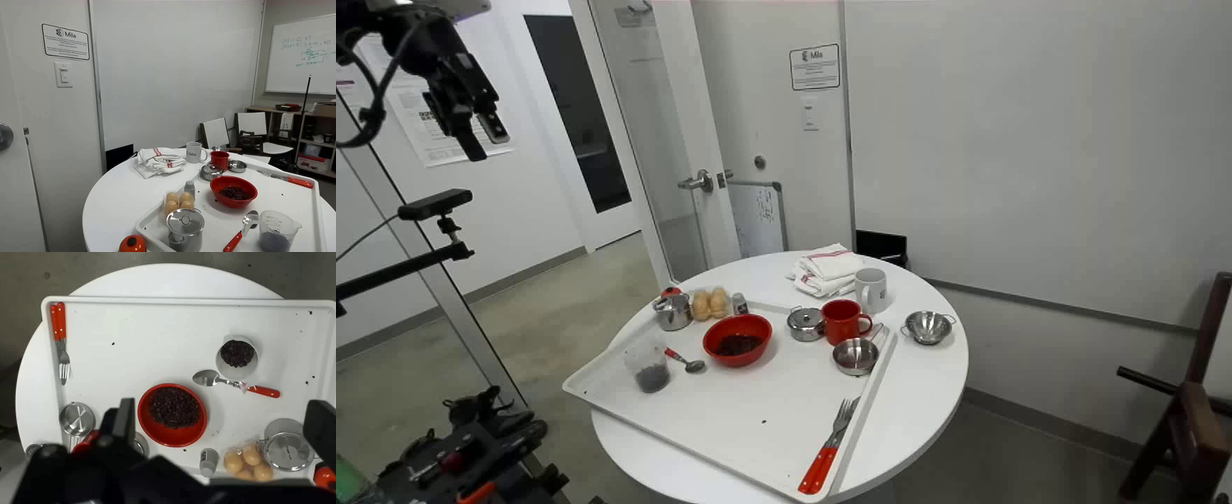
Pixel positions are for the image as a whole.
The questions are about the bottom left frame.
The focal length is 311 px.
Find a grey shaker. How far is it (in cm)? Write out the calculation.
Position in the image: (209, 460)
Endpoints: (206, 477), (211, 448)
Size in the image = sqrt((211 - 206)**2 + (477 - 448)**2) = 29 px
Actual size ~ 7.2 cm
Distance = focal length * actual size / size in the image = 311 * 7.2 / 29 = 77.2 cm
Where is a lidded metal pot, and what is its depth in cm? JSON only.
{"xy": [289, 452], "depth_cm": 66.5}
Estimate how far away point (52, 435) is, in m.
0.937
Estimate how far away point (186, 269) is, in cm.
66.0
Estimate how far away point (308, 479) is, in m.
0.679
